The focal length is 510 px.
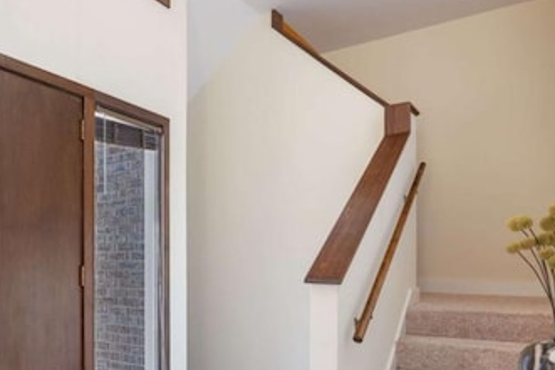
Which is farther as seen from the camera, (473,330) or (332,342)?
(473,330)

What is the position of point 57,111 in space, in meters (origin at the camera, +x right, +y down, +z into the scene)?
(-1.08, -0.37, 2.46)

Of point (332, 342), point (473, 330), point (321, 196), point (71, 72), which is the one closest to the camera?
point (332, 342)

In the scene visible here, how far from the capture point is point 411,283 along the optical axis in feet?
11.3

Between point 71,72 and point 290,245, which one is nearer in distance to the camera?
point 71,72

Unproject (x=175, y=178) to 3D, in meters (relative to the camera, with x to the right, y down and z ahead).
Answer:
(-0.67, -0.04, 3.29)

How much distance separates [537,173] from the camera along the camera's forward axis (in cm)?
412

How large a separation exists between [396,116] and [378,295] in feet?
4.36

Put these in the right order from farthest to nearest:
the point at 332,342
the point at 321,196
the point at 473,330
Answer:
the point at 321,196 → the point at 473,330 → the point at 332,342

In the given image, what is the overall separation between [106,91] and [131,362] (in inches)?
61.8

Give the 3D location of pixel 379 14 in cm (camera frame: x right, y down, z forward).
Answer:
(75, -130, 441)

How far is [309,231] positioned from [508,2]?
2.21 meters

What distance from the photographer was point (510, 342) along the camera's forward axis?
2958 millimetres

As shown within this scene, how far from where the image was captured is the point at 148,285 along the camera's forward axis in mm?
3044

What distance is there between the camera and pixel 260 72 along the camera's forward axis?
424 cm

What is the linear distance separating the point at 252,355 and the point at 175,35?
242 centimetres

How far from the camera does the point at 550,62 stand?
13.7ft

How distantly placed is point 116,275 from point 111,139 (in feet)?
2.56

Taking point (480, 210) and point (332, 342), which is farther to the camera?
point (480, 210)

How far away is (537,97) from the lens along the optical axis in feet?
13.7

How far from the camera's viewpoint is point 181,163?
3.37 metres

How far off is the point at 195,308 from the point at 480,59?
9.74ft

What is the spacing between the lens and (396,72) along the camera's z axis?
4706mm
